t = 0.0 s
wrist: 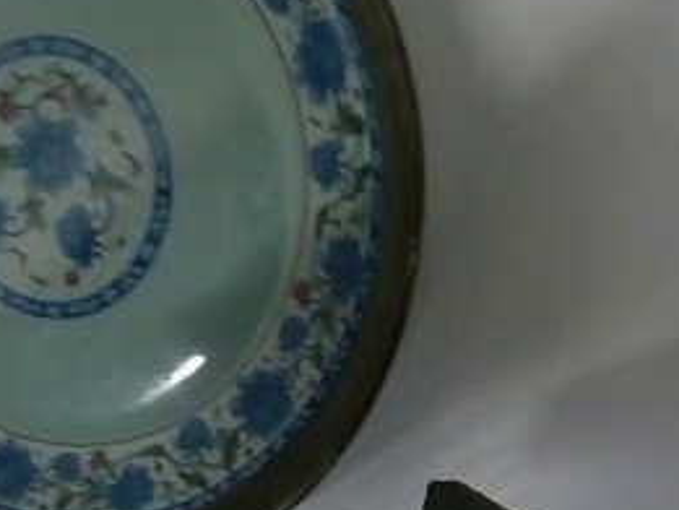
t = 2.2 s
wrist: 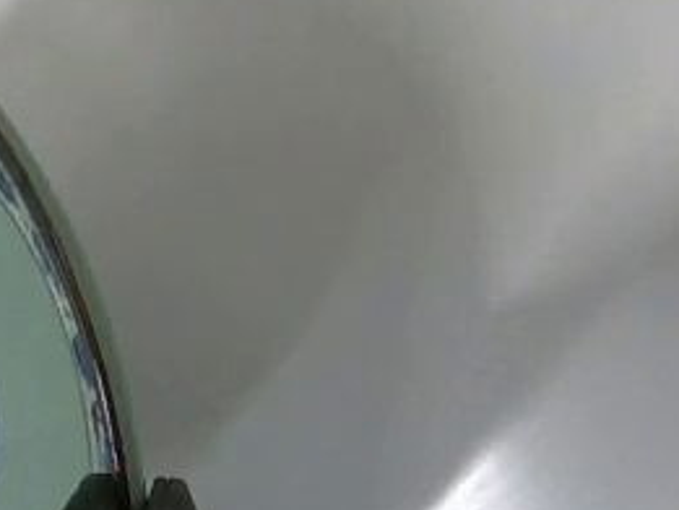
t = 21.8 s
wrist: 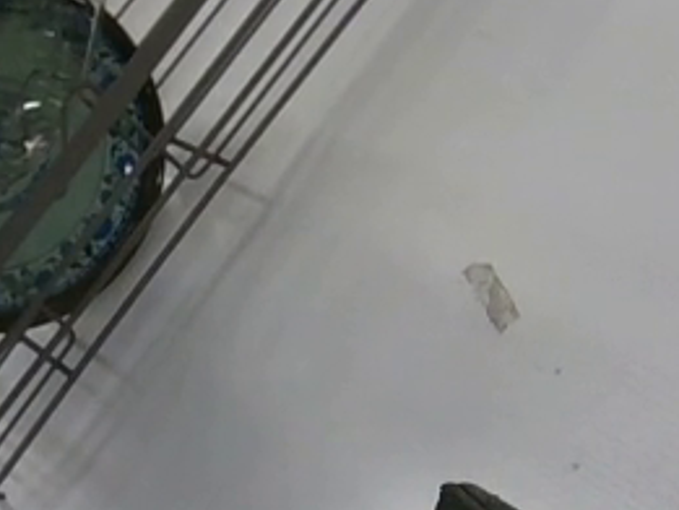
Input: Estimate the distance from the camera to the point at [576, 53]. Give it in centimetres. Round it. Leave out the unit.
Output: 42
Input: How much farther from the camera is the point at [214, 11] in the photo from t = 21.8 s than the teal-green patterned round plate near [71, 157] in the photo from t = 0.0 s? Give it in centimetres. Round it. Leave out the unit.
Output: 33
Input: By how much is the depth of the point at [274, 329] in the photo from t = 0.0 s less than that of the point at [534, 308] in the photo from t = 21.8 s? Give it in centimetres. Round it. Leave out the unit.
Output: 18
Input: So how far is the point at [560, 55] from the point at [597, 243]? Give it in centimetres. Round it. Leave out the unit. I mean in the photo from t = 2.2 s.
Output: 4
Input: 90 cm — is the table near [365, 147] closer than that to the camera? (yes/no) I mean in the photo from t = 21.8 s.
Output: yes
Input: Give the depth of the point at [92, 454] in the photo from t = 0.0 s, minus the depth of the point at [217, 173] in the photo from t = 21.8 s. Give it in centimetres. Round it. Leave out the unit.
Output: -27
